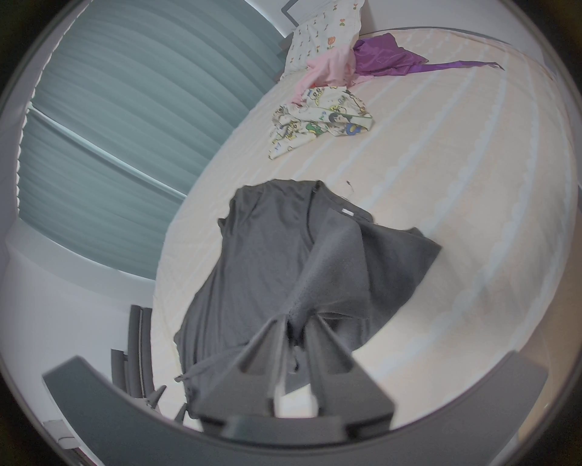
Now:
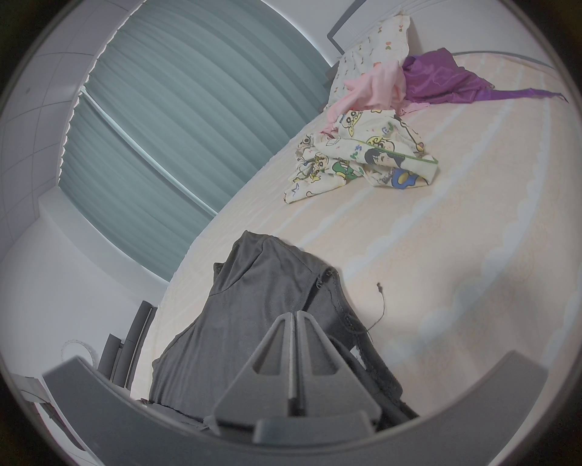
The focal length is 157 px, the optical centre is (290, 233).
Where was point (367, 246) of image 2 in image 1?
[337, 167]
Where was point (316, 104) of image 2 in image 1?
[271, 74]
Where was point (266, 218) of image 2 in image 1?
[254, 175]
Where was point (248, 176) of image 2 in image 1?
[212, 151]
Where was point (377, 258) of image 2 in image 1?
[344, 171]
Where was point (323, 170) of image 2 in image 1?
[297, 131]
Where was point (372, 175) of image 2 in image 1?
[334, 129]
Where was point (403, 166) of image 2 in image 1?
[352, 121]
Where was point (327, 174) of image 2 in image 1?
[301, 133]
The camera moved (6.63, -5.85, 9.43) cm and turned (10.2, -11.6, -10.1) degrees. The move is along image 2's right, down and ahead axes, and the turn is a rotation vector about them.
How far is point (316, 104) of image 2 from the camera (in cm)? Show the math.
In image 1: (271, 74)
Lens distortion: too large to triangulate
Depth by eye ≈ 118.5 cm
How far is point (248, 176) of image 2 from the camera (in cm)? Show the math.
In image 1: (212, 151)
Lens distortion: too large to triangulate
Depth by eye ≈ 143.6 cm
